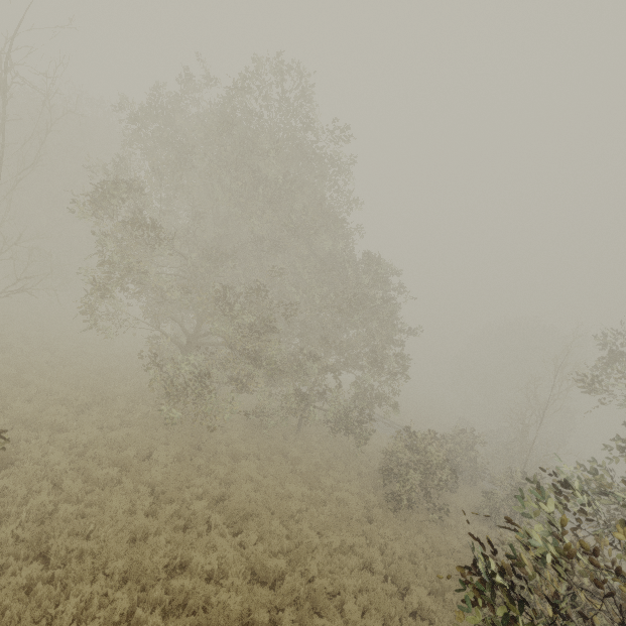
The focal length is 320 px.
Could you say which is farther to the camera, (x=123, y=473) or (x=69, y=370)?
(x=69, y=370)

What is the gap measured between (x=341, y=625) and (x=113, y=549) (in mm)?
5666

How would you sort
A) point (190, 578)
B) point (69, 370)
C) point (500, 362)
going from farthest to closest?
point (500, 362), point (69, 370), point (190, 578)

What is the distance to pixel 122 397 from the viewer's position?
47.5 ft

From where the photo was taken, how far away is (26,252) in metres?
22.9

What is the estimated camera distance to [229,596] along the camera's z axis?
7.07 meters

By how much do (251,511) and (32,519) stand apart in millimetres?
5719

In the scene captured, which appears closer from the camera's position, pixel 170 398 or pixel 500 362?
pixel 170 398

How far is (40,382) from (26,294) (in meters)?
19.5

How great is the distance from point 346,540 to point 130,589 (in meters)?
6.72

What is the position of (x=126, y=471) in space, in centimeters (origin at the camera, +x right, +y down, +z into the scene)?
(-624, 530, 1070)

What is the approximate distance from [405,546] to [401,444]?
4410 millimetres

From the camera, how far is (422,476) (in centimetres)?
1509

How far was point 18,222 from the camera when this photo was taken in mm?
23749

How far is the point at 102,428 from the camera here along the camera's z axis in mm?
12711

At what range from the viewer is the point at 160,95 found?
45.0 feet

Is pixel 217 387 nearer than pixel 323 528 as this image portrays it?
No

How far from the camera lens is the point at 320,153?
14225 mm

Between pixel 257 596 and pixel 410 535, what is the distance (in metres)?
7.68

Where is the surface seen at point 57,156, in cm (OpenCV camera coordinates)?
(-1952, -1195, 2464)

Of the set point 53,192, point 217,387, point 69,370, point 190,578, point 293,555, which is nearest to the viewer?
point 190,578

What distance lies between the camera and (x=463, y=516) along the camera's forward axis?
16.1 metres

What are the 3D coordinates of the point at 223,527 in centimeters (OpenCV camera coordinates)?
(-265, 635, 947)
